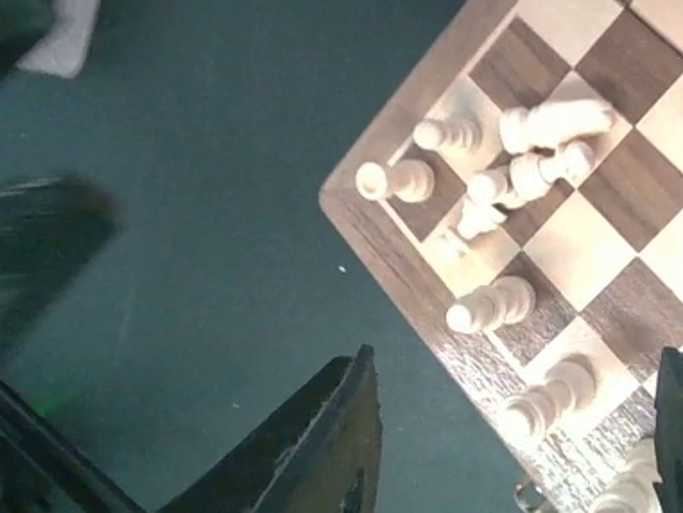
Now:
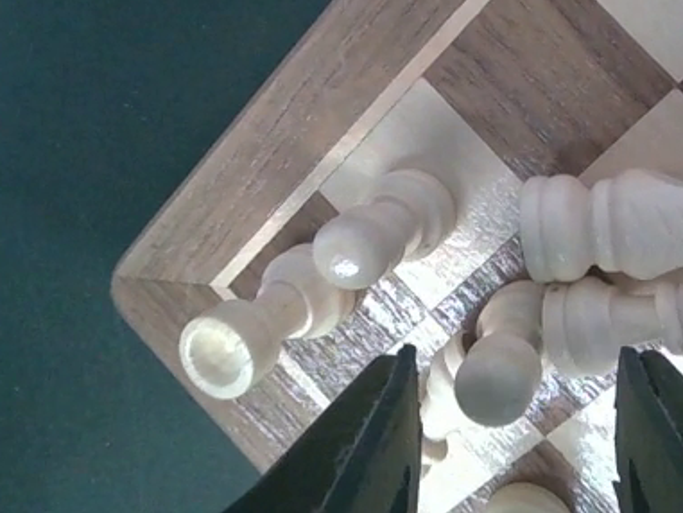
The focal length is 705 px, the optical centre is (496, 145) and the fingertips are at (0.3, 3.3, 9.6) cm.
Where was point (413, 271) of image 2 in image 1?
[458, 158]
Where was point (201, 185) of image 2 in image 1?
[368, 136]
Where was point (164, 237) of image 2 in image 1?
[347, 166]
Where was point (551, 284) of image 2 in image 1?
[515, 155]
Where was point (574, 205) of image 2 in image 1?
[522, 118]
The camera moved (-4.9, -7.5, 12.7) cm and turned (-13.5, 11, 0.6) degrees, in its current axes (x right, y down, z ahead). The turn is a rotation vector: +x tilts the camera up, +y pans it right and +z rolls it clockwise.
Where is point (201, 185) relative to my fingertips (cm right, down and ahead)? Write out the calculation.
Match in image 1: (368, 136)
Lens distortion: small
Without the rotation = (368, 136) rotated by (13.5, -11, -0.6) degrees = (213, -38)
Shift in y = -38 - 185 = -223 px
Pixels from centre = -38 - 145 = -183 px
Depth = (focal length · move down - pixels from centre · move ahead) / shift = (705 · (-7.5) - (-183) · 12.7) / (-223) = (-5287.5 - (-2324.1)) / (-223) = -2963.4 / (-223) = 13.3 cm
Right of the camera = (x - centre x) · depth / focal length = (201 - 496) · 13.3 / 705 = -5.6 cm
Down from the camera = (y - centre y) · depth / focal length = (185 - 145) · 13.3 / 705 = 0.8 cm
Offset = (right, down, depth) - fingertips = (-5.6, 0.8, 13.3) - (0.3, 3.3, 9.6) = (-5.9, -2.5, 3.7) cm
Between the fingers? no
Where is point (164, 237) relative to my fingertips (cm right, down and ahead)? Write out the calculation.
Match in image 1: (347, 166)
Lens distortion: small
Without the rotation = (347, 166) rotated by (13.5, -11, -0.6) degrees = (191, -4)
Shift in y = -4 - 237 = -241 px
Pixels from centre = -4 - 145 = -149 px
Depth = (focal length · move down - pixels from centre · move ahead) / shift = (705 · (-7.5) - (-149) · 12.7) / (-241) = (-5287.5 - (-1892.3)) / (-241) = -3395.2 / (-241) = 14.1 cm
Right of the camera = (x - centre x) · depth / focal length = (164 - 496) · 14.1 / 705 = -6.6 cm
Down from the camera = (y - centre y) · depth / focal length = (237 - 145) · 14.1 / 705 = 1.8 cm
Offset = (right, down, depth) - fingertips = (-6.6, 1.8, 14.1) - (0.3, 3.3, 9.6) = (-6.9, -1.5, 4.5) cm
Between the fingers? no
